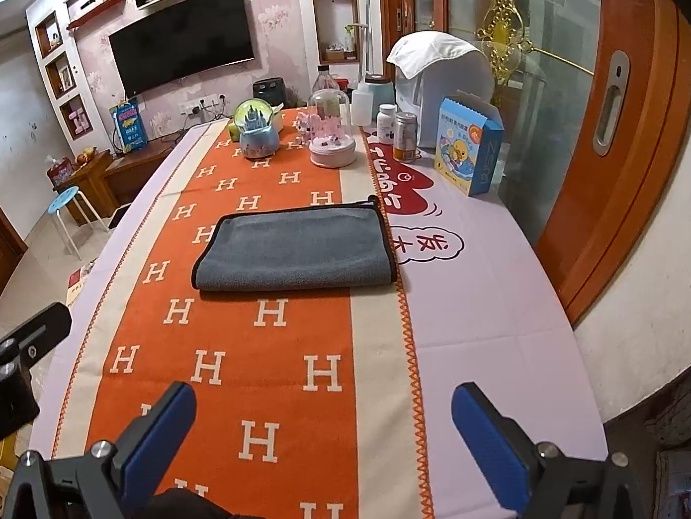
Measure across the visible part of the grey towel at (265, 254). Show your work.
True size ~ 29.7 cm
Edges: (195, 263), (387, 239)
Size in pixels = sqrt((387 - 195)**2 + (263 - 239)**2) = 193 px
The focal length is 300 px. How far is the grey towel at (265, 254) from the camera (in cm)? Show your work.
Distance from the camera = focal length * true size / size in pixels = 300 * 29.7 / 193 = 46.2 cm
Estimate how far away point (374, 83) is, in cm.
72.3
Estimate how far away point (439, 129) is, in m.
0.535
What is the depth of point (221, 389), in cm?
34.5
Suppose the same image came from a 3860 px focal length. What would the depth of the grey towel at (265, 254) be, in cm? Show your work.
Distance from the camera = focal length * true size / size in pixels = 3860 * 29.7 / 193 = 594.0 cm
